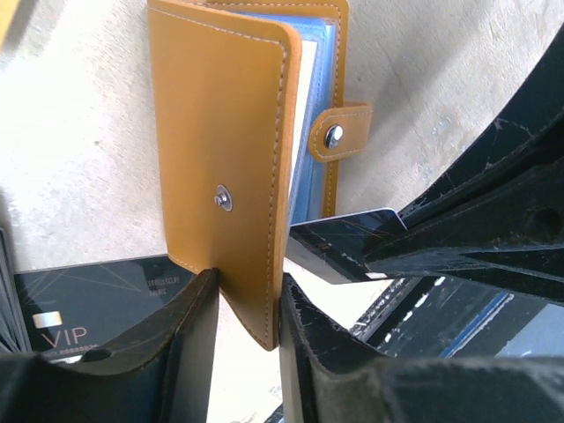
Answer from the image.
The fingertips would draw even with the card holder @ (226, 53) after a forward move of 0.022 m.
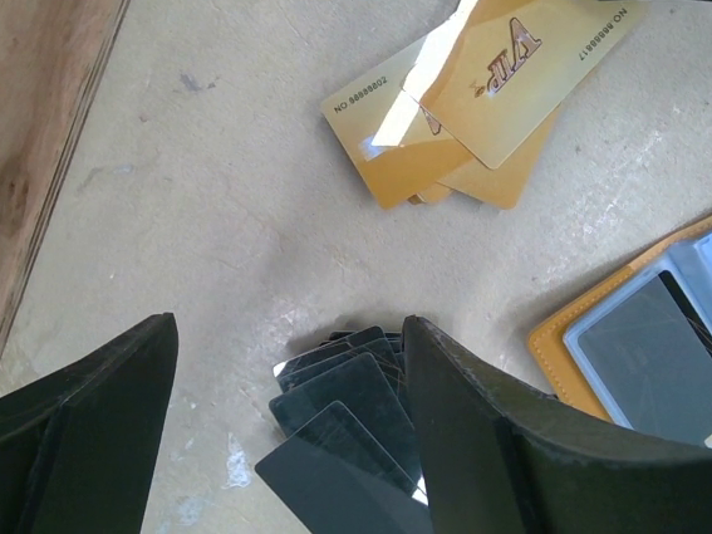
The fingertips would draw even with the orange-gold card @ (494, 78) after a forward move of 0.113 m.
